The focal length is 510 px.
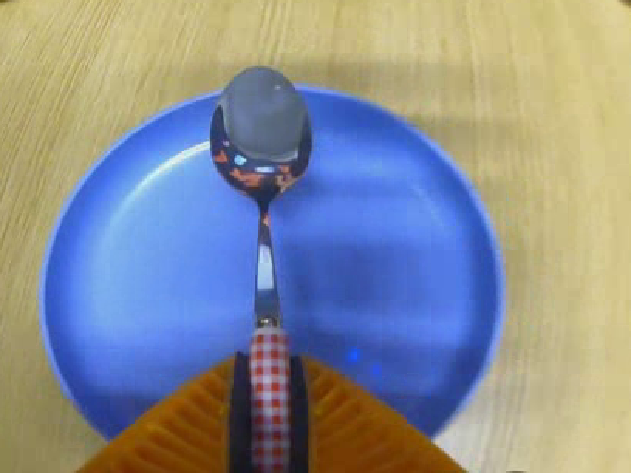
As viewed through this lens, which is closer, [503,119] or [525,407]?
[525,407]

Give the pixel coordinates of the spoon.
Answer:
(262, 201)

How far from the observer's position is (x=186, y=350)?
0.22m

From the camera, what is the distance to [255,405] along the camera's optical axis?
0.13 metres

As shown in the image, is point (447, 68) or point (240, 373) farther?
point (447, 68)

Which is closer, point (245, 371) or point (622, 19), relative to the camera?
point (245, 371)

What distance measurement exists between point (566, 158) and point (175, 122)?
207mm

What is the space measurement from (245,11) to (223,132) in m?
0.16

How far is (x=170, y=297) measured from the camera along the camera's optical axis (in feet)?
0.75

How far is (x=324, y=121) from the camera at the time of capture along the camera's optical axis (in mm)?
240

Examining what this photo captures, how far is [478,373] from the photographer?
0.19m

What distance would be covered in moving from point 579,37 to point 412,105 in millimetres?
136

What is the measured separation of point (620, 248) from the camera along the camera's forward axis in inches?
9.22

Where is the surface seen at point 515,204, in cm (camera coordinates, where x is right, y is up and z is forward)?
(10.2, 1.5, 24.4)

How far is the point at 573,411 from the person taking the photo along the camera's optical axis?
21.2 cm

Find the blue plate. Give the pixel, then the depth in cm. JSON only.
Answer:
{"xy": [135, 279], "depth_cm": 23.1}

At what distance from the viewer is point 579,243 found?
0.775 ft

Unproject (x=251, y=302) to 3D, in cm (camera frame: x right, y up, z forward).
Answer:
(-2.9, -3.5, 23.0)
